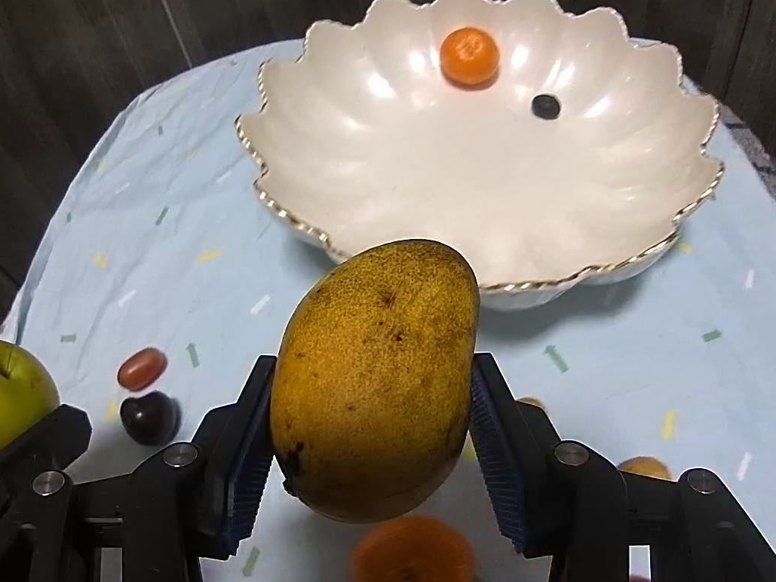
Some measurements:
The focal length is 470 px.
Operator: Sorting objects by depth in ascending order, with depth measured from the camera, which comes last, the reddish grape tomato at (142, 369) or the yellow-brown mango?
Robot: the reddish grape tomato
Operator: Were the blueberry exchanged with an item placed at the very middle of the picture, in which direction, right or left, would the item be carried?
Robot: right
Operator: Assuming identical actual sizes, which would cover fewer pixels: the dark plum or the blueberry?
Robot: the blueberry
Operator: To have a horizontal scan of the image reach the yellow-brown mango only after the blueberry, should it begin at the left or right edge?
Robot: right
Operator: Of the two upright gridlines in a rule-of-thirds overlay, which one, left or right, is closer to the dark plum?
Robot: left
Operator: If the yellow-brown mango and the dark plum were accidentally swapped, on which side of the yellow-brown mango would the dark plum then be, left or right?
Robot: right
